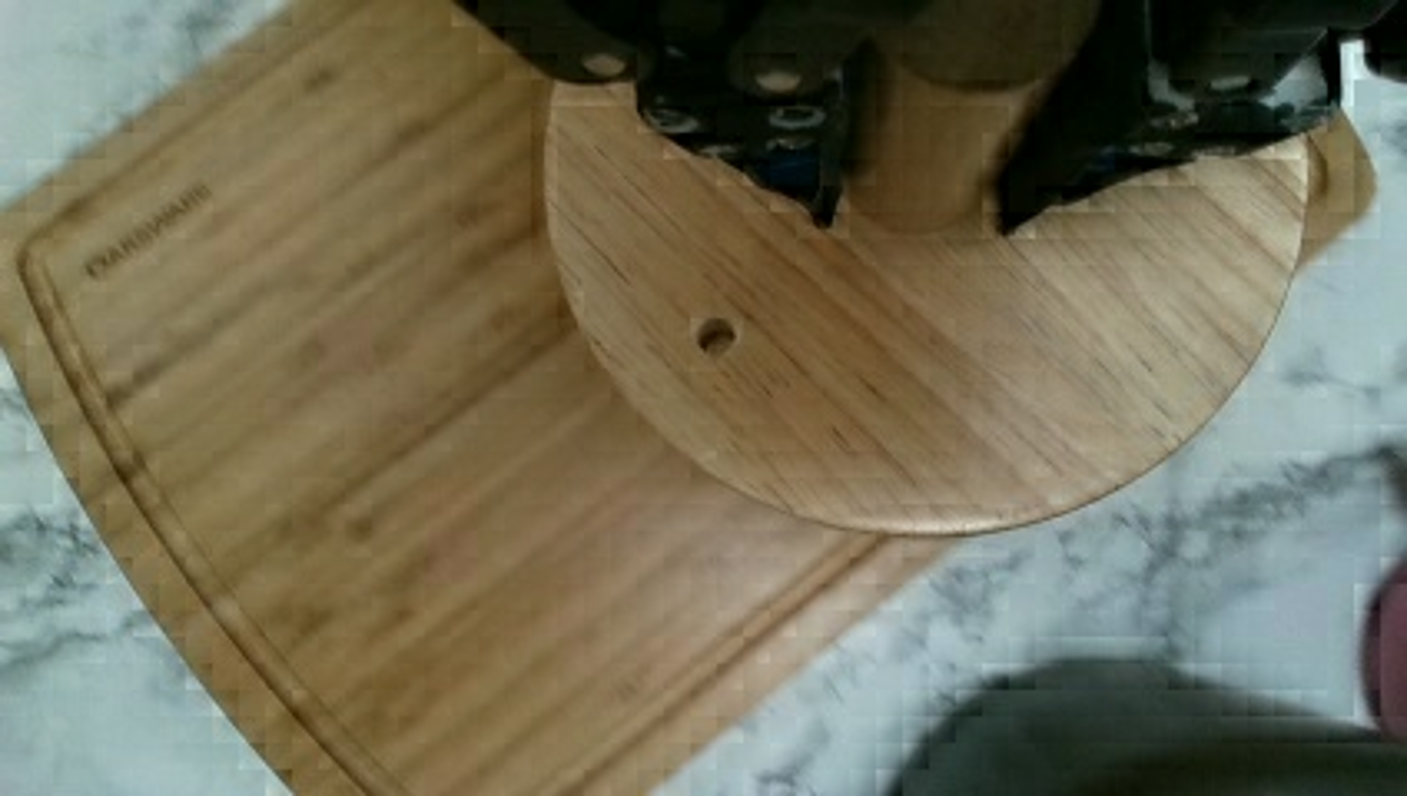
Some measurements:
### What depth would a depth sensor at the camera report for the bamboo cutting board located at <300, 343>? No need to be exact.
~35 centimetres.

